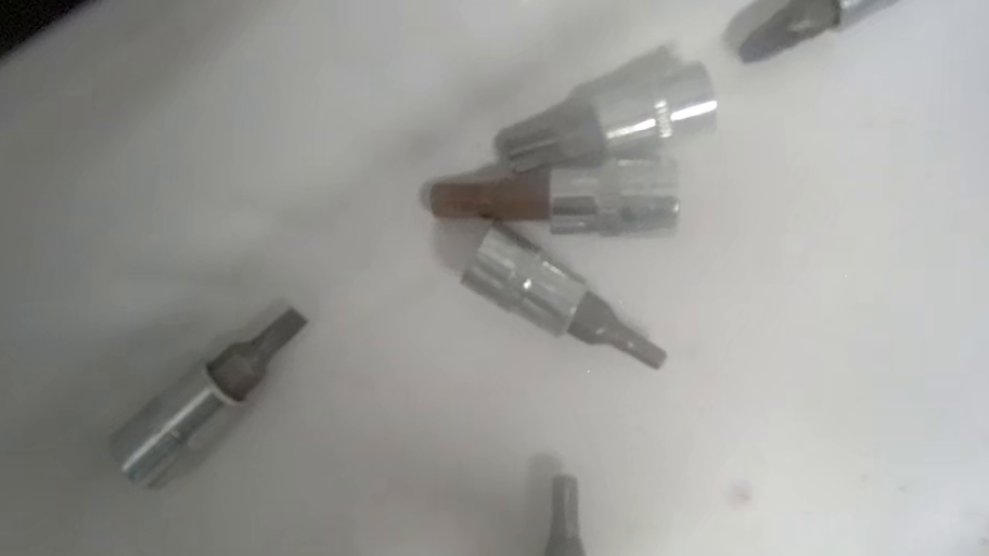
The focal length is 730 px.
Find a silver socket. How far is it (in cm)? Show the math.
Location: (617, 198)
Edge pixels: (549, 202), (679, 195)
Apparent size = √((679 − 549)² + (202 − 195)²) = 130 px
Real size ≈ 2.2 cm
Distance from the camera = focal length × real size / apparent size = 730 × 2.2 / 130 = 12.4 cm
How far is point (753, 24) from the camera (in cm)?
12.1
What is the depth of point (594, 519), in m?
0.123
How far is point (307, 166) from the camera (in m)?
0.119
